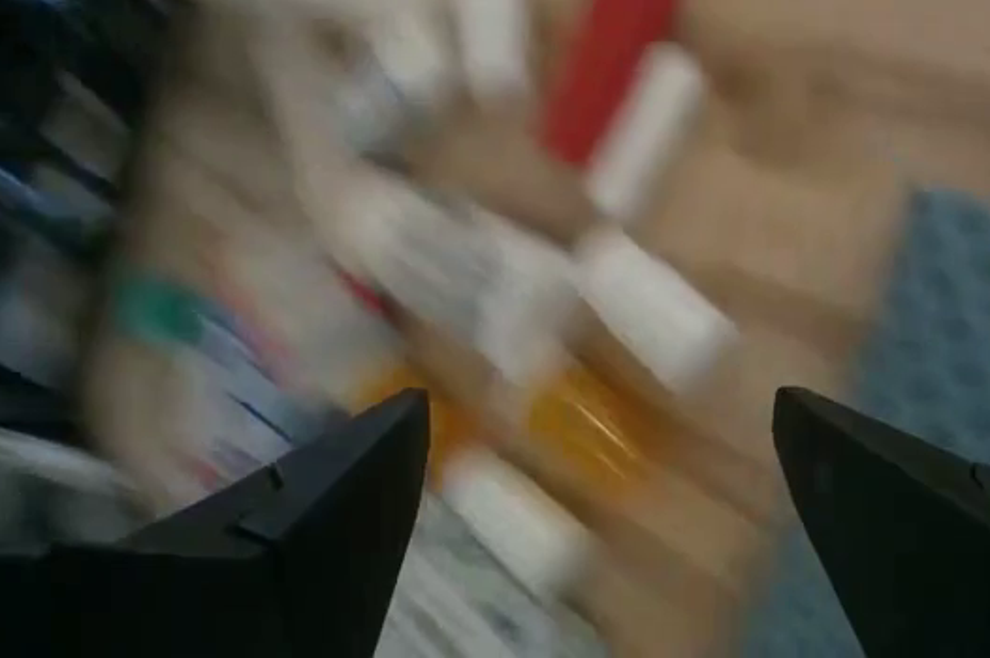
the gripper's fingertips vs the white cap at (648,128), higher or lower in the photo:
Lower
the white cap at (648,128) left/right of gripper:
Right
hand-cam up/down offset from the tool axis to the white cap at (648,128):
1.5 inches up
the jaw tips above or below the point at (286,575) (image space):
Above
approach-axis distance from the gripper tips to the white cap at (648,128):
7.8 inches
